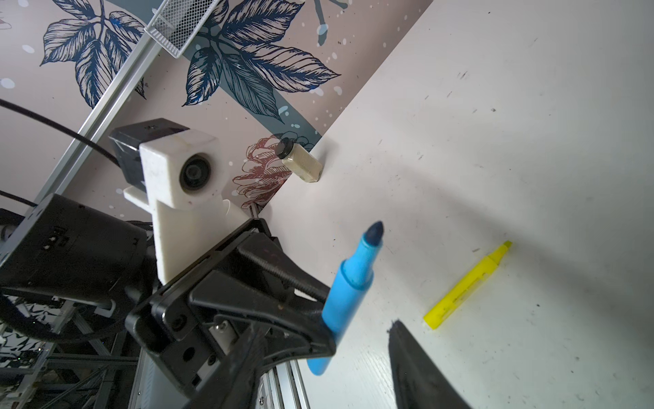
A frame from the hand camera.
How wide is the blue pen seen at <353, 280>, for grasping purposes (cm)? about 1.3 centimeters
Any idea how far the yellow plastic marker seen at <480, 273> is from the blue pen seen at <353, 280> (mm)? about 217 millimeters
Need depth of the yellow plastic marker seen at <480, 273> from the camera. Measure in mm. about 240 millimeters
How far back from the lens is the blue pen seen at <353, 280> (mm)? about 89 millimeters
